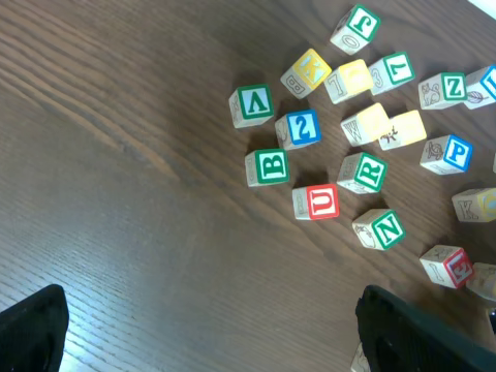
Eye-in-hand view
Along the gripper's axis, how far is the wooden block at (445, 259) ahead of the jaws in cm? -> ~19.1 cm.
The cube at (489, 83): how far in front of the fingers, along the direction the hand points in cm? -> ~29.4 cm.
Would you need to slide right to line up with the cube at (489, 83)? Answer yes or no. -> Yes.
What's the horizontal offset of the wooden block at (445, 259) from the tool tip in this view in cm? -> 23.1 cm to the right.
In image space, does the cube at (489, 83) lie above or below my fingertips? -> Above.
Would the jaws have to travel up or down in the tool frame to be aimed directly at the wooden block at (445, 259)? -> Down.
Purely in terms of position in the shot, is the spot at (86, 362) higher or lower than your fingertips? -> Lower.
